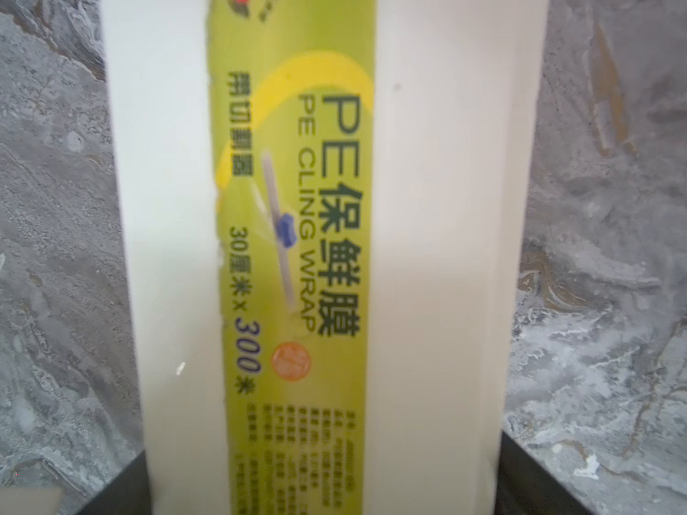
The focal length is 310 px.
How does the arm need to move the fingertips, in the gripper frame, to reach the yellow-green label at pixel (292, 52), in centimetres?
=> 1 left, 9 up, 0 forward
